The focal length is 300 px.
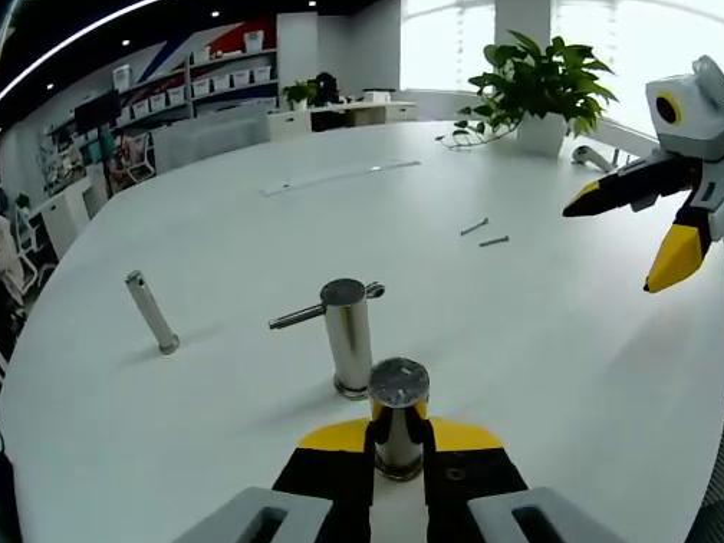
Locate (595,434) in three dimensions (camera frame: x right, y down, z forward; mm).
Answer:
(123, 87, 110)

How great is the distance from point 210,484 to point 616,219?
1.800 feet

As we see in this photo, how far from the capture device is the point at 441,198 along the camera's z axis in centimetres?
38.3

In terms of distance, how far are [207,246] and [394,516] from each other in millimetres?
319

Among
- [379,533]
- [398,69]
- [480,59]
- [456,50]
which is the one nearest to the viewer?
[379,533]

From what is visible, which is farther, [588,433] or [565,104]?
[565,104]

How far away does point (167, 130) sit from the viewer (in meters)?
0.809

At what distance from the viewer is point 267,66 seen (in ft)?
12.425

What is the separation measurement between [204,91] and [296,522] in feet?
16.620

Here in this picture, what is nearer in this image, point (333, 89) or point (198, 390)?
point (198, 390)

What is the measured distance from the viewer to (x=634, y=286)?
0.679 ft

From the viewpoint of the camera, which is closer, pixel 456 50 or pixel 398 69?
pixel 456 50

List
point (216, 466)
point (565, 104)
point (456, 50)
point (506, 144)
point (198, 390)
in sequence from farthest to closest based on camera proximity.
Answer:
point (456, 50) > point (506, 144) > point (565, 104) > point (198, 390) > point (216, 466)

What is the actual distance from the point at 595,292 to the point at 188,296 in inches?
14.10

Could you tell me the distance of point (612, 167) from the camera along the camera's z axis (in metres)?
0.591

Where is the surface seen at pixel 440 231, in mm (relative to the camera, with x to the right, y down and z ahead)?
(80, -41, 305)

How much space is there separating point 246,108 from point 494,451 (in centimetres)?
111.8

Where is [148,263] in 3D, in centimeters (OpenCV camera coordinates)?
(-25.9, -1.3, 30.2)

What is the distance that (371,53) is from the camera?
3792 mm

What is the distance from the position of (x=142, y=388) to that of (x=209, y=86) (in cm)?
494.2

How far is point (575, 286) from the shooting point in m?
0.216

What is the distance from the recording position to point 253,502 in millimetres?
53

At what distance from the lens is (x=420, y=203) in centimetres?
37.2
